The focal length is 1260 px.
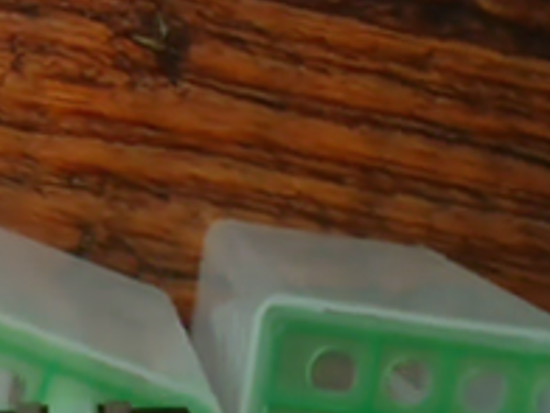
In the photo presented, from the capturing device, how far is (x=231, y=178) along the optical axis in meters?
0.43

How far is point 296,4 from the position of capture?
42.4 cm

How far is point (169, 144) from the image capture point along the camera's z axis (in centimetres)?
42.4

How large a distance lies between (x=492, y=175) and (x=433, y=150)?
2.2 cm

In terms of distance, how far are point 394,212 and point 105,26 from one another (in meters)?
0.12

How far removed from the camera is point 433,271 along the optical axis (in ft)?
1.29

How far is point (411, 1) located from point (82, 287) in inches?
5.92

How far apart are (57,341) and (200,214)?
0.14m

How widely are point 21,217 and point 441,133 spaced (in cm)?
14.5

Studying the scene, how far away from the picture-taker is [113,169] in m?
0.42

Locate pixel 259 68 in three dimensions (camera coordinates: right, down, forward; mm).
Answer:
(-5, -46, 425)

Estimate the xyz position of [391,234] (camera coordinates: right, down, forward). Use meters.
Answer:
(0.039, 0.009, 0.443)

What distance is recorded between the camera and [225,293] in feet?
1.18

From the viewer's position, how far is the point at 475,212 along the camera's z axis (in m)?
0.45

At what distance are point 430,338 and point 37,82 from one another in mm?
170

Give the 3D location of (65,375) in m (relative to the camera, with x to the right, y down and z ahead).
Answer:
(-0.048, 0.039, 0.295)

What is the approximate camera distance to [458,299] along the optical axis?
1.134 feet

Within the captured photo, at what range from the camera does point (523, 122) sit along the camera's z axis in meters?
0.44
